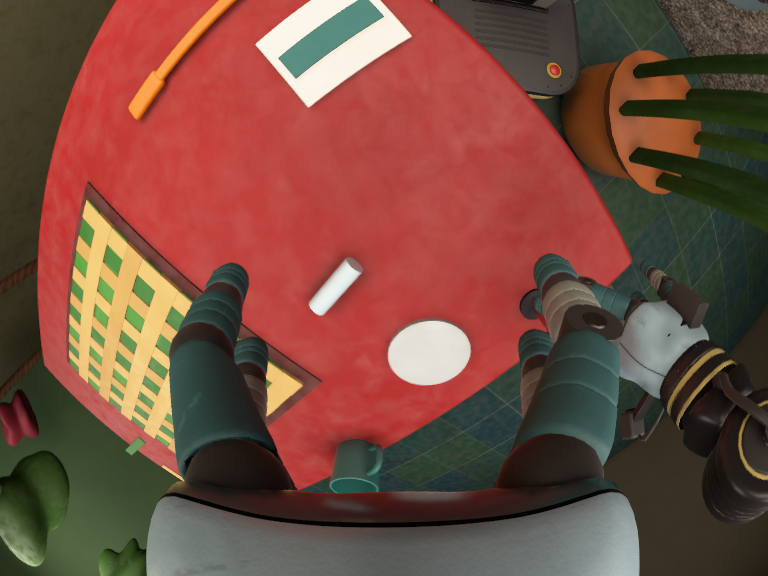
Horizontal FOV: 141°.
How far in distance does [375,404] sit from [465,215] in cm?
33.5

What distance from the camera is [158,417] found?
555mm

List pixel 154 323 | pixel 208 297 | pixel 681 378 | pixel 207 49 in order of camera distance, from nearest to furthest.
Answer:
pixel 208 297 → pixel 681 378 → pixel 207 49 → pixel 154 323

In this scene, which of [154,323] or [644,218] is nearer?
[154,323]

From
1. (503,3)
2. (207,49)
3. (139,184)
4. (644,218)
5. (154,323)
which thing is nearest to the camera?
(207,49)

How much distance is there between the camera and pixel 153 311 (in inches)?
16.32

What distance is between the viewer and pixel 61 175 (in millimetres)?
315

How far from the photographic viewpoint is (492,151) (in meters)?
0.315

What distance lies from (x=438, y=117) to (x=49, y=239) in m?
0.758

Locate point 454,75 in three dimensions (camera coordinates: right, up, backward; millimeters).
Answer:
(76, 230, -278)

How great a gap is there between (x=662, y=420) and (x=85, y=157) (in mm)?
3450

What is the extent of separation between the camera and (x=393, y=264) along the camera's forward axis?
383 mm

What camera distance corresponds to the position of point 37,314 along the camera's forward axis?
132.5cm

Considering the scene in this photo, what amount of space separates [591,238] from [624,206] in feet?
3.432

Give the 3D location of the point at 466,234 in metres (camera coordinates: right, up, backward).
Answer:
(0.099, 0.064, -0.362)

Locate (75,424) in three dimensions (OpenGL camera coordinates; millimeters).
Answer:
(-2602, -1151, -1516)

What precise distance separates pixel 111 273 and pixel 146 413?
389 millimetres

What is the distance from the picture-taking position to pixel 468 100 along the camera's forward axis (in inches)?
11.43

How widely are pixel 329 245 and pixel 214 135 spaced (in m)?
0.204

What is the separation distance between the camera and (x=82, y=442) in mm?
1479

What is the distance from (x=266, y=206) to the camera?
1.156 feet

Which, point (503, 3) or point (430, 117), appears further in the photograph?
point (503, 3)

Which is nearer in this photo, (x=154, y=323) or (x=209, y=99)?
(x=209, y=99)
